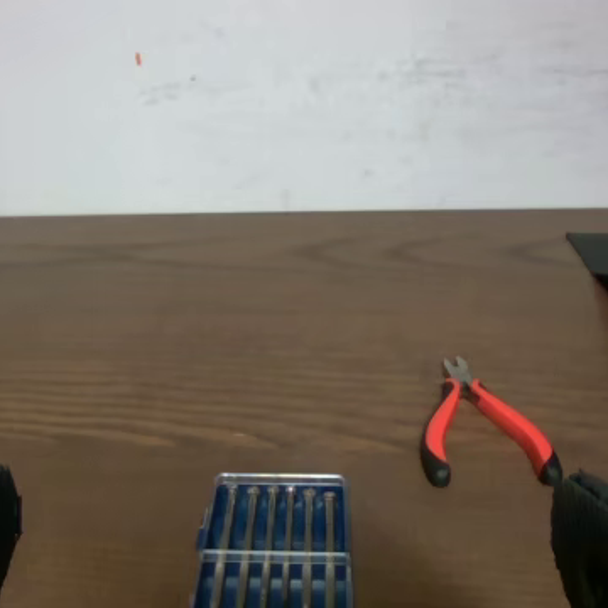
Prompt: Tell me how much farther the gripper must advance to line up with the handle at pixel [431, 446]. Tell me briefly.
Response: About 168mm, forward only.

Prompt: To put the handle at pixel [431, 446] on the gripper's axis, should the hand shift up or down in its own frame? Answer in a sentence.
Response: It's down in the gripper's frame.

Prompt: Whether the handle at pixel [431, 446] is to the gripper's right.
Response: Yes.

